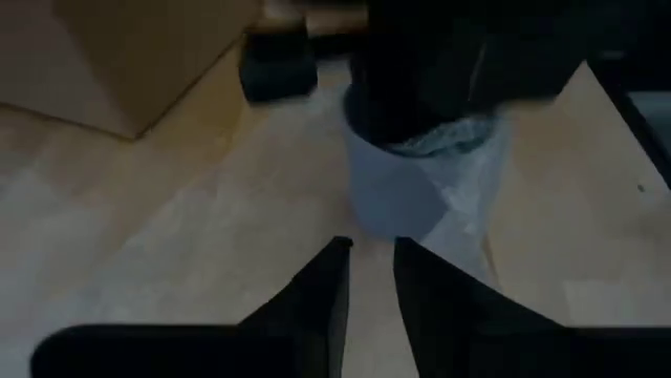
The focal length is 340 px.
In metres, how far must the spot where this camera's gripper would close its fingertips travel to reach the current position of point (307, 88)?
0.080

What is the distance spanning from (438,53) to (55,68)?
0.301 m

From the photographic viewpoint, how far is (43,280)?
0.773ft

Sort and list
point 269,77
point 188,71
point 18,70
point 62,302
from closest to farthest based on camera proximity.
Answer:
point 269,77
point 62,302
point 18,70
point 188,71

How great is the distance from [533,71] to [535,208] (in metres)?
0.191

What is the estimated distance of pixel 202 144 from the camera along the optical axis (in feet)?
1.032

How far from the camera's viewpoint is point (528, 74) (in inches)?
4.39

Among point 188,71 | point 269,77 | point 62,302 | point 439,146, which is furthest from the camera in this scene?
point 188,71

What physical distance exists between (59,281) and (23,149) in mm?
160

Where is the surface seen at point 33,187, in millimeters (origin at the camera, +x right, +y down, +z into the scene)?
(-260, -4, 286)

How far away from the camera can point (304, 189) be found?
28.3 centimetres

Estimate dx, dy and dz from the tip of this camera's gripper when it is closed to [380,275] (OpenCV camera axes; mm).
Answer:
(19, 39, 127)

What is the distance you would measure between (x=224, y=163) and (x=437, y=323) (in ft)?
0.872

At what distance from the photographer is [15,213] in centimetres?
27.0

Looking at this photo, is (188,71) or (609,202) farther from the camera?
(188,71)

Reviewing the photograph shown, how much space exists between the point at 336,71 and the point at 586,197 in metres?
0.269

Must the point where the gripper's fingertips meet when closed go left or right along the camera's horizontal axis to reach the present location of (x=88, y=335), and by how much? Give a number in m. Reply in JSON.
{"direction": "left", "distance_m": 0.035}

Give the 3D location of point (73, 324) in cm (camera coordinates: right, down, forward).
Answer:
(-17.8, 8.9, 22.6)

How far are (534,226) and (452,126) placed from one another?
0.445 feet

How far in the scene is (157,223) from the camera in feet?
0.866

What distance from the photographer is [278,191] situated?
0.281m

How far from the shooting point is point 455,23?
111 mm

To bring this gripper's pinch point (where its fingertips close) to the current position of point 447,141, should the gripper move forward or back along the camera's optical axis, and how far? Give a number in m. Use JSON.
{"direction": "forward", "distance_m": 0.071}

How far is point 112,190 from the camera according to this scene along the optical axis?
0.283m

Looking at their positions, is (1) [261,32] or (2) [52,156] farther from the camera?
(2) [52,156]

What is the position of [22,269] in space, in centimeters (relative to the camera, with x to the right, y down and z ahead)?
(-22.7, 5.5, 24.1)

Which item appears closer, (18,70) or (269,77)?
(269,77)
